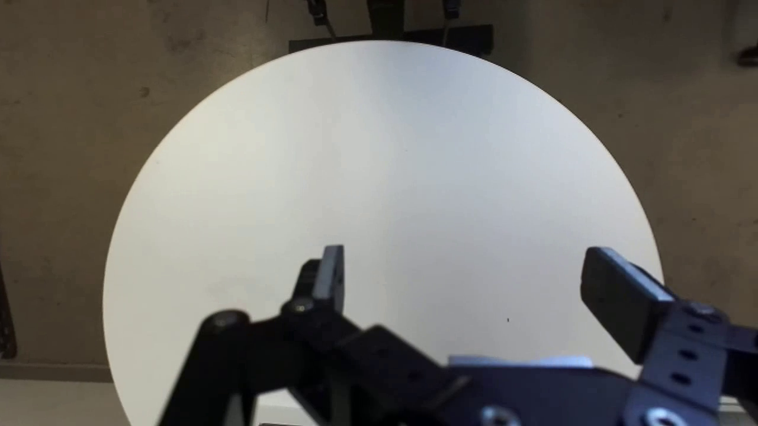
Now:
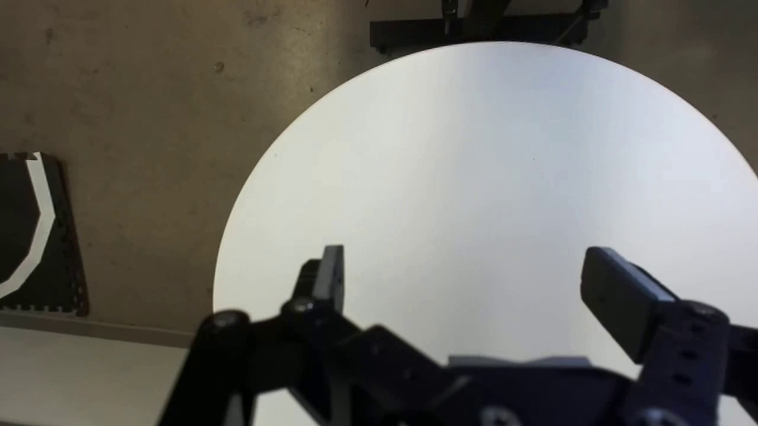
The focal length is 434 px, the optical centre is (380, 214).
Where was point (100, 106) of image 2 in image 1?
[23, 138]
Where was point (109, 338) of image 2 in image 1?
[37, 379]
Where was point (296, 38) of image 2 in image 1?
[220, 60]
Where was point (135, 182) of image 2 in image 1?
[63, 213]
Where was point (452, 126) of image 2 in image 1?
[325, 124]
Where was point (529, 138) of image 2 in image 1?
[398, 131]
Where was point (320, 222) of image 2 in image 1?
[205, 228]
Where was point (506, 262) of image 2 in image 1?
[389, 255]
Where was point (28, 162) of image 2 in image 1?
out of view
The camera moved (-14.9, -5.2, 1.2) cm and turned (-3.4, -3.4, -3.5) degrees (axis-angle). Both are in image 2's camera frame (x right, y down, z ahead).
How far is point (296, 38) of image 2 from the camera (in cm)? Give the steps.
Same point in image 1: (220, 60)
Lens distortion: small
Without the rotation = (220, 60) rotated by (3.4, 3.4, 3.5) degrees = (256, 25)
Parallax in x = 256 - 296 = -40 px
Pixels from centre = 256 - 380 = -124 px
Depth = (focal length * move right - pixels from centre * move ahead) / parallax = (434 * (-14.9) - (-124) * 1.2) / (-40) = (-6466.6 - (-148.8)) / (-40) = -6317.8 / (-40) = 157.9 cm
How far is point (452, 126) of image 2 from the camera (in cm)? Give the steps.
Same point in image 1: (325, 124)
Lens distortion: small
Without the rotation = (325, 124) rotated by (3.4, 3.4, 3.5) degrees = (357, 95)
Parallax in x = 357 - 452 = -95 px
Pixels from centre = 357 - 380 = -23 px
Depth = (focal length * move right - pixels from centre * move ahead) / parallax = (434 * (-14.9) - (-23) * 1.2) / (-95) = (-6466.6 - (-27.6)) / (-95) = -6439 / (-95) = 67.8 cm
